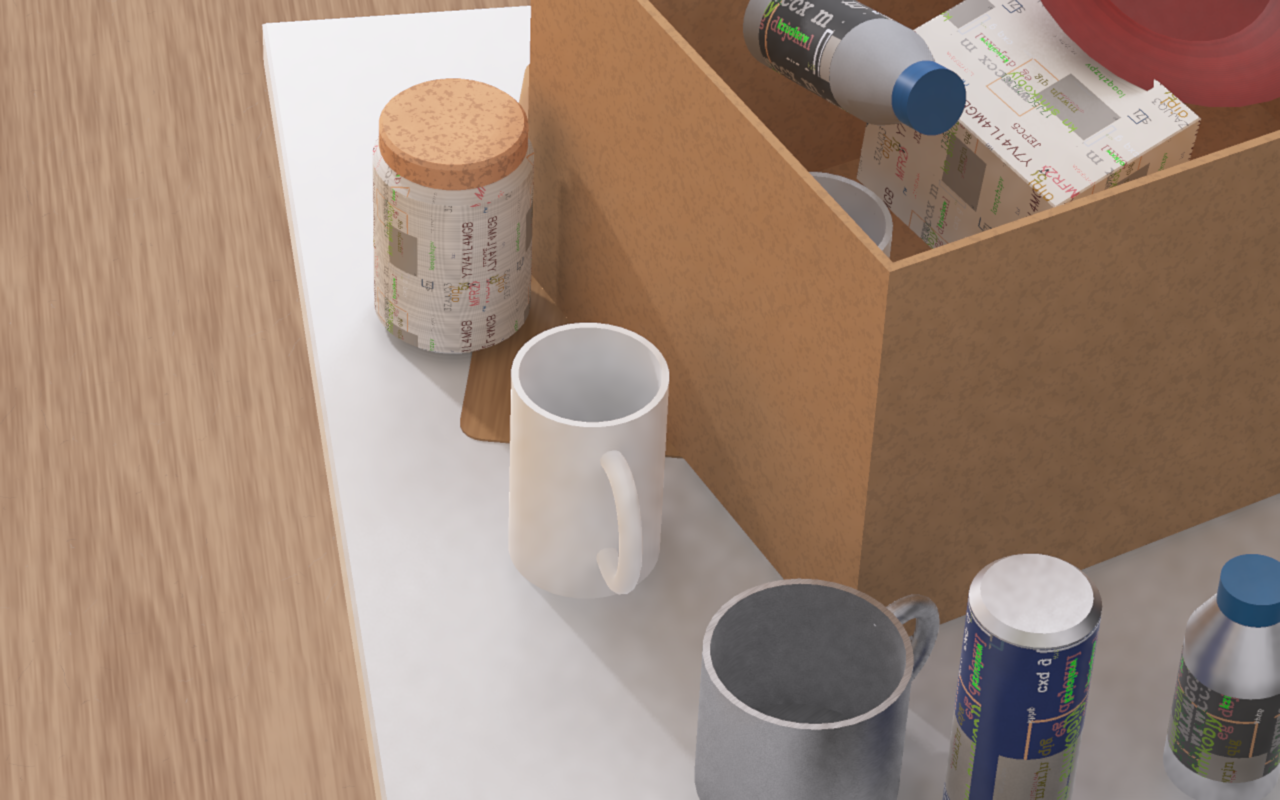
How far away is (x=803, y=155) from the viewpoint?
1963mm

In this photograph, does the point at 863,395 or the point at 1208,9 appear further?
the point at 1208,9

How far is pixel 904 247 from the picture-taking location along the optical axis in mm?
1933

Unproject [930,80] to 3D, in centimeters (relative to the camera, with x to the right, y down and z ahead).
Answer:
(12.4, -13.7, 169.5)

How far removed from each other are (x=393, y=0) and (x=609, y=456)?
2008 millimetres

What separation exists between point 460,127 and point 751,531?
229mm

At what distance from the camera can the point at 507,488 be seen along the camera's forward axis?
1.801 m

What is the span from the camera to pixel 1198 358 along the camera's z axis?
1720mm

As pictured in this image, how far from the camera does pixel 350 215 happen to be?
1.943m

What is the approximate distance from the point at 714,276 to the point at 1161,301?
0.195 m

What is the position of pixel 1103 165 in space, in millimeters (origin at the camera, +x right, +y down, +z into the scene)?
(205, -104, 1749)

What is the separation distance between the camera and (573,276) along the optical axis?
1867 mm

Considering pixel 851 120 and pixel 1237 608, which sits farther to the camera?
pixel 851 120

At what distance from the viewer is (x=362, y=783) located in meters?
2.917

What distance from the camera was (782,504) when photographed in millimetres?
1738

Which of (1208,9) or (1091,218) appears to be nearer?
(1091,218)

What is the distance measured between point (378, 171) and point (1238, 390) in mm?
403
